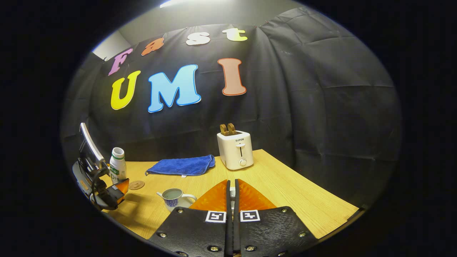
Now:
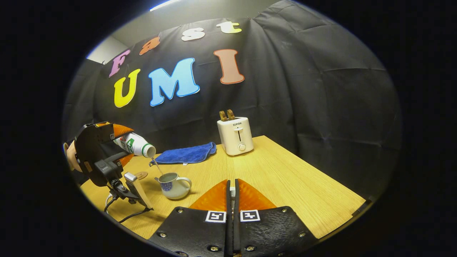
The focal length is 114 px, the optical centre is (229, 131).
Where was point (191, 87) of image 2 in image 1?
[192, 97]
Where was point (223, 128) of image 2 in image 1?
[224, 143]
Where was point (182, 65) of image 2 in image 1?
[185, 72]
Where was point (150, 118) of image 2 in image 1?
[147, 124]
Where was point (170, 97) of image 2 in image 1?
[169, 104]
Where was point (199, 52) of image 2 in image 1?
[203, 59]
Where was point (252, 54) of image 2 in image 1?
[256, 65]
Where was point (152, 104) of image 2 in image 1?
[150, 110]
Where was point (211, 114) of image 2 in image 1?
[211, 126]
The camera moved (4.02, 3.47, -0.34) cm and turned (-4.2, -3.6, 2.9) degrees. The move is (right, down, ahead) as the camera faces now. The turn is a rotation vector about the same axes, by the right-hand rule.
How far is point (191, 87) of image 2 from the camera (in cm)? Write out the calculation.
Same point in image 1: (192, 97)
Lens distortion: too large to triangulate
Depth by eye ≈ 67.0 cm
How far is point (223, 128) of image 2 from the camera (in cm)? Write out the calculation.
Same point in image 1: (224, 143)
Lens distortion: small
With the camera's turn undone = (224, 143) rotated by (4.2, 3.6, -2.9) degrees = (232, 135)
Disparity in x = 232 − 223 = 9 px, too small to triangulate
Depth by eye ≈ 49.1 cm
